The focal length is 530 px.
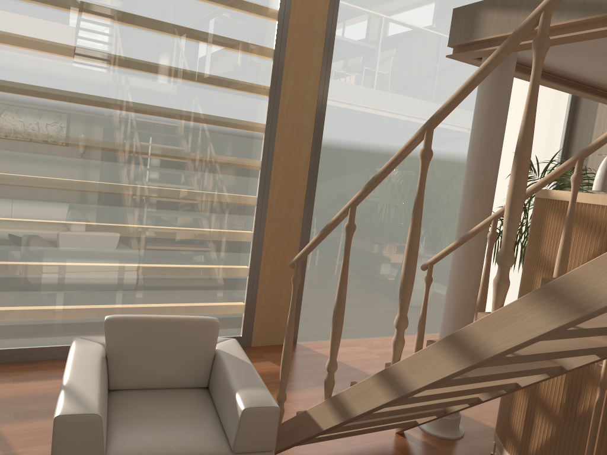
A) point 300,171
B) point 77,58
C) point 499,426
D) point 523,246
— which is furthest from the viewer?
point 523,246

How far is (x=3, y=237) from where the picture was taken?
355 centimetres

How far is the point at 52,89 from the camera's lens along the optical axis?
3557mm

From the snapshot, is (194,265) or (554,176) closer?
(554,176)

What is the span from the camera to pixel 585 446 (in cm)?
247

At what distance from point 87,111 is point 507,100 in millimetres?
2793

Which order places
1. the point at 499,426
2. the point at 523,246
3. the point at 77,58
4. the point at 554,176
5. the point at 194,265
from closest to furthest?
1. the point at 554,176
2. the point at 499,426
3. the point at 77,58
4. the point at 194,265
5. the point at 523,246

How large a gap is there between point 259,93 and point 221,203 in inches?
37.2

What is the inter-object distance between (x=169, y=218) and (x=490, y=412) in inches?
111

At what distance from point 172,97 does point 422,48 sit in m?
2.51

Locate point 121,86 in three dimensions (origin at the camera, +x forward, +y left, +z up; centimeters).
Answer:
(377, 130, 101)

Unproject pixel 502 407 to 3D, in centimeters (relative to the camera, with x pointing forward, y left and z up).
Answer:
(314, -119, -108)

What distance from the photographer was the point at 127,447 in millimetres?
2121

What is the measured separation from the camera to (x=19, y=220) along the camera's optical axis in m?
3.58

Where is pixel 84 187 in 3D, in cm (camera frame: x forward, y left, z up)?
(375, 156, 29)

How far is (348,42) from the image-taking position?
464cm

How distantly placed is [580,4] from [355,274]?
3.06 meters

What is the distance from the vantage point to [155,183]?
13.1 feet

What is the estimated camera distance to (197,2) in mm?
3935

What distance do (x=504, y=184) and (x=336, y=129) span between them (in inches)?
91.8

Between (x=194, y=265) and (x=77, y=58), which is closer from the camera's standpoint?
(x=77, y=58)

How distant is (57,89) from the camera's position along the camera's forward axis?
3569 millimetres

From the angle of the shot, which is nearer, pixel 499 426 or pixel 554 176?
pixel 554 176
